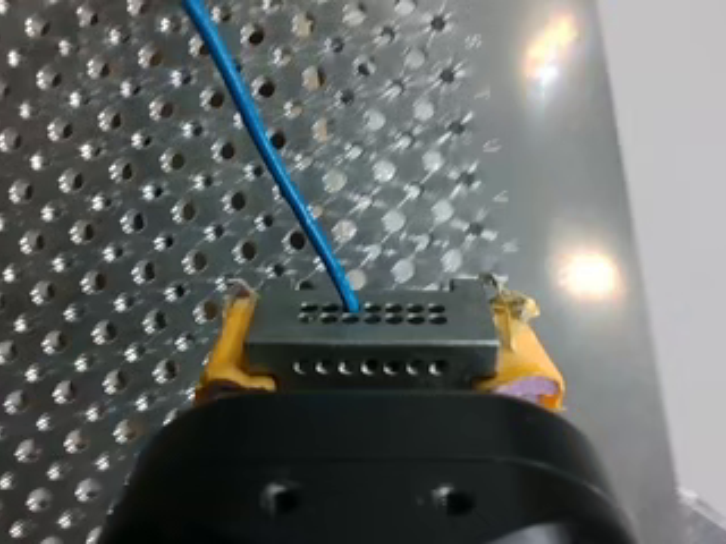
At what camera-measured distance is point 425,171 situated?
0.28m

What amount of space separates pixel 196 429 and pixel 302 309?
0.132 ft

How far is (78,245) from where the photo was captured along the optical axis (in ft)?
0.92

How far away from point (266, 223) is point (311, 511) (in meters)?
0.22

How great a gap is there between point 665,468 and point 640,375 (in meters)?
0.04

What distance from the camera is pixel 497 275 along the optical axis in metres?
0.28

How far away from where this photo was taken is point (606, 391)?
0.28m

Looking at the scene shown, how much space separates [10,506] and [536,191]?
255 mm

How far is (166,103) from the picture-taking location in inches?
11.11

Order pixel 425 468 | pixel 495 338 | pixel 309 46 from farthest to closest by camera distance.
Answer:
pixel 309 46, pixel 495 338, pixel 425 468

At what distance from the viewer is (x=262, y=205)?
0.28 meters

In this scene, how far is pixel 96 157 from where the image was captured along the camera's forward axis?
27.9 cm

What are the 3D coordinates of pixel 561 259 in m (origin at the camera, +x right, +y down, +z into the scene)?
(0.083, -0.005, 0.283)

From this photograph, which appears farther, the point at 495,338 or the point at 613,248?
the point at 613,248

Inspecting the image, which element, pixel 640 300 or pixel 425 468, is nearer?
pixel 425 468

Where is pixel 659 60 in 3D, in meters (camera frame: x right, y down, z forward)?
(0.123, -0.088, 0.286)

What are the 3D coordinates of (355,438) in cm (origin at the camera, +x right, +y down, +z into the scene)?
(-0.1, 2.0, 8.0)

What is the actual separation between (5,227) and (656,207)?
268mm

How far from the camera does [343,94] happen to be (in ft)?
0.92

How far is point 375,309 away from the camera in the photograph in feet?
0.39

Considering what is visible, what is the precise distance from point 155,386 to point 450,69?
17.8 cm

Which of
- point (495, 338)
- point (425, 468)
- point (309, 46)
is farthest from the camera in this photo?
point (309, 46)

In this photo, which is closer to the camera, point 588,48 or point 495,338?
point 495,338
